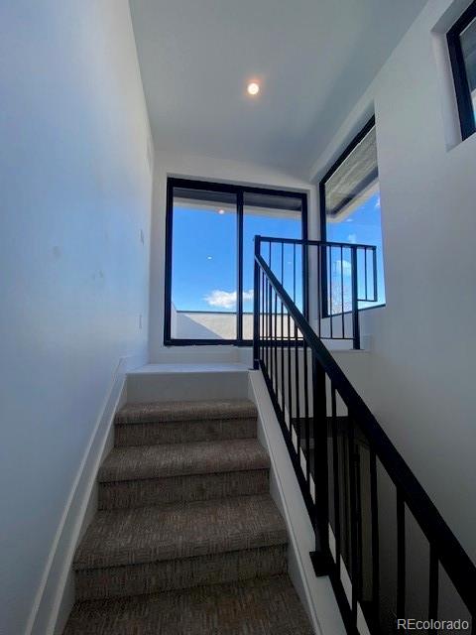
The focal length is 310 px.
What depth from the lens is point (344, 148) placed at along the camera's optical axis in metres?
3.48

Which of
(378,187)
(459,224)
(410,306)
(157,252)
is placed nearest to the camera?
(459,224)

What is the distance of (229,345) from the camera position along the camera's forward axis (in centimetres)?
386

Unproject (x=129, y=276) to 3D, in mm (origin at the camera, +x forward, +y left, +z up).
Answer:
(2410, 857, 325)

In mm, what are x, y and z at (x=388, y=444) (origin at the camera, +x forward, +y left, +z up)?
(871, -428, -361)

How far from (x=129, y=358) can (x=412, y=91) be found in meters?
2.98

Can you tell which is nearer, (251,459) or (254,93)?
(251,459)

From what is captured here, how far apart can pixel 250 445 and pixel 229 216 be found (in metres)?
3.16

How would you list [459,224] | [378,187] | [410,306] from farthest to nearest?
[378,187]
[410,306]
[459,224]

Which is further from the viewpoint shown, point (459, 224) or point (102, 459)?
point (459, 224)

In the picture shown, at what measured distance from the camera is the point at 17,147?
0.81 metres

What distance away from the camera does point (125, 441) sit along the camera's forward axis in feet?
5.79

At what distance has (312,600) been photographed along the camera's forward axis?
1.07m

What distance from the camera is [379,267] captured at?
2.86m

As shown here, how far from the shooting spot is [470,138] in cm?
183

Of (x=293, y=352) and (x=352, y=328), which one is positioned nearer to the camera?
(x=293, y=352)

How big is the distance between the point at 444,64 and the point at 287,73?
4.10 feet

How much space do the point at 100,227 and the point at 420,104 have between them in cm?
242

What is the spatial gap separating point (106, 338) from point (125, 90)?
5.74ft

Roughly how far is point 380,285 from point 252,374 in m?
1.53

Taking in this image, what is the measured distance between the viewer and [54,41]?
1.01 m

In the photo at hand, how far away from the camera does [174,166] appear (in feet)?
12.5

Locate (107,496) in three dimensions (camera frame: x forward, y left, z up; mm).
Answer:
(1448, 619, -849)
